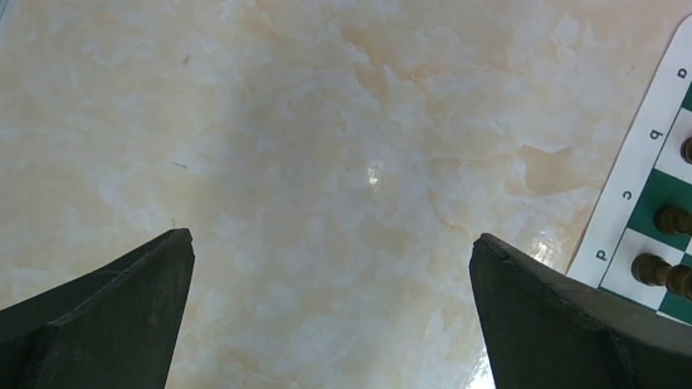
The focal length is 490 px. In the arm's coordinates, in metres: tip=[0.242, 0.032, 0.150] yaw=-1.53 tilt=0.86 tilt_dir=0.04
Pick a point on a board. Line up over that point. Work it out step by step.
Board: at (649, 179)
Where the gripper would land: (330, 214)
Gap right in the image ≈ 0.182 m
Gap up in the image ≈ 0.020 m
Image right, in the arm's axes = (cos(yaw), sin(yaw)) = (cos(-1.53), sin(-1.53)) = (0.041, -0.999)
Image up, in the arm's axes = (-sin(yaw), cos(yaw)) = (0.999, 0.041)
Move = gap right × image right + gap up × image up = 0.182 × (0.041, -0.999) + 0.020 × (0.999, 0.041) = (0.027, -0.181) m
Target = tip + move = (0.242, 0.032) + (0.027, -0.181) = (0.269, -0.149) m
Distance to move = √(0.027² + (-0.181)²) = 0.183 m
Lined up already (within 0.02 m)? 0.183 ≥ 0.02, so no
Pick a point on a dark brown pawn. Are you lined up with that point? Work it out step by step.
Dark brown pawn: at (686, 282)
Where the gripper would land: (330, 214)
Gap right in the image ≈ 0.177 m
Gap up in the image ≈ -0.032 m
Image right, in the arm's axes = (cos(yaw), sin(yaw)) = (cos(-1.53), sin(-1.53)) = (0.041, -0.999)
Image up, in the arm's axes = (-sin(yaw), cos(yaw)) = (0.999, 0.041)
Move = gap right × image right + gap up × image up = 0.177 × (0.041, -0.999) + (-0.032) × (0.999, 0.041) = (-0.025, -0.178) m
Target = tip + move = (0.242, 0.032) + (-0.025, -0.178) = (0.217, -0.146) m
Distance to move = √((-0.025)² + (-0.178)²) = 0.180 m
Lined up (within 0.02 m)? 0.180 ≥ 0.02, so no
